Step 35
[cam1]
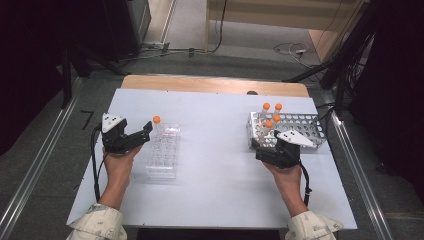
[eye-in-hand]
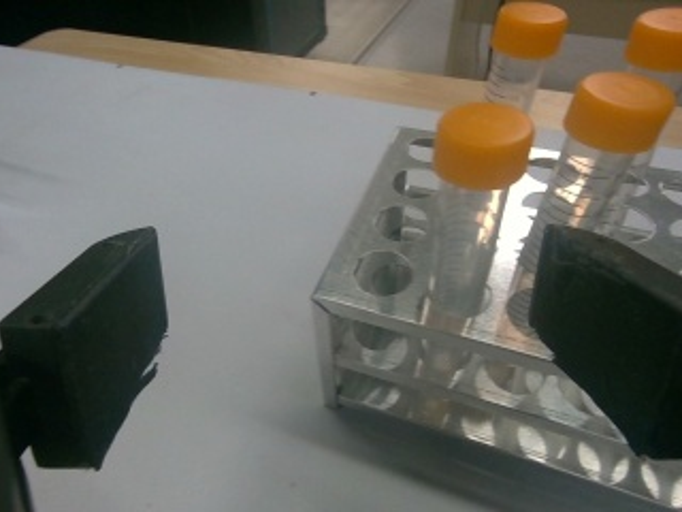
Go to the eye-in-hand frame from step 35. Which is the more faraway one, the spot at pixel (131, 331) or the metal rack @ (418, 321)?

metal rack @ (418, 321)

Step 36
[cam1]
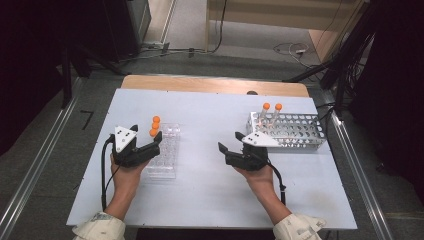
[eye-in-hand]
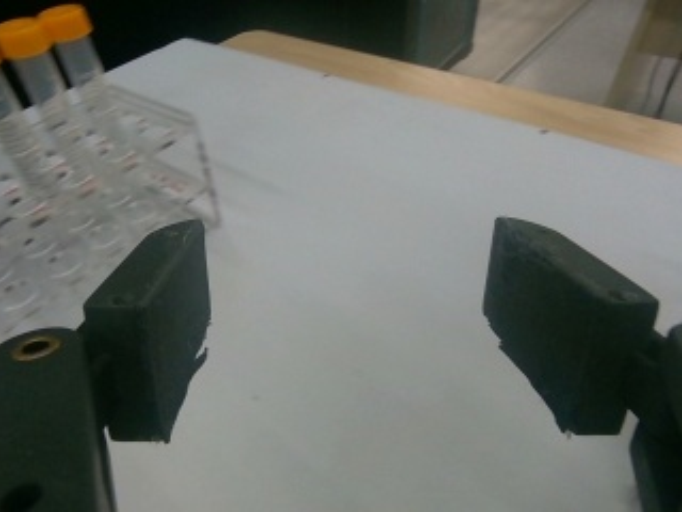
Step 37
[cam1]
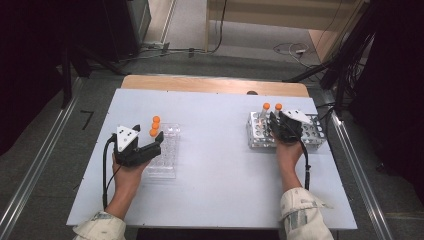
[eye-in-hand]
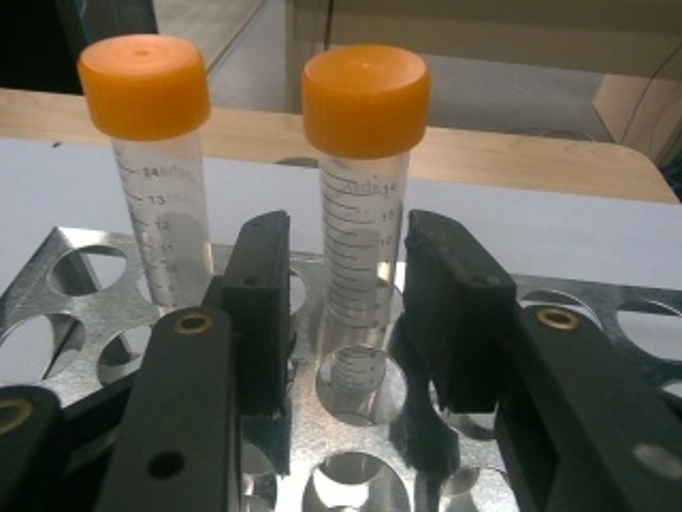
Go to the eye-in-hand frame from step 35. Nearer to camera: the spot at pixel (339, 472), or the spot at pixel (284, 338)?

spot at pixel (339, 472)

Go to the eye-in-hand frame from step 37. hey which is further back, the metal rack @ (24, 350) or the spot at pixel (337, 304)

metal rack @ (24, 350)

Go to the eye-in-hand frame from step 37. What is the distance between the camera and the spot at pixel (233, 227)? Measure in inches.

9.2

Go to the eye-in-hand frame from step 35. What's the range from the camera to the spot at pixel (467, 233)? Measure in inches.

4.6

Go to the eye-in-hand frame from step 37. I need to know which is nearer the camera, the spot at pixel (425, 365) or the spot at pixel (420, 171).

spot at pixel (425, 365)

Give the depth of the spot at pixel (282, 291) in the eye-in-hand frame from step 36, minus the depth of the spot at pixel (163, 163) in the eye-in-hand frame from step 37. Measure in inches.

6.5

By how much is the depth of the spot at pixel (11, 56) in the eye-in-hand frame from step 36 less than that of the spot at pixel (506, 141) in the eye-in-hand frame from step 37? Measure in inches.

5.9

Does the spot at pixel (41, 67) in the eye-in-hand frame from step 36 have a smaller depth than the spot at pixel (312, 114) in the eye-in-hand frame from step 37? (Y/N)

N

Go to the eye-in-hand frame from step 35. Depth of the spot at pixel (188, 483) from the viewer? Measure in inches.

6.7

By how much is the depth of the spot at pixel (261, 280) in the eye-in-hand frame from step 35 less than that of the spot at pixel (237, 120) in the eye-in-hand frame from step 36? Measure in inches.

5.4

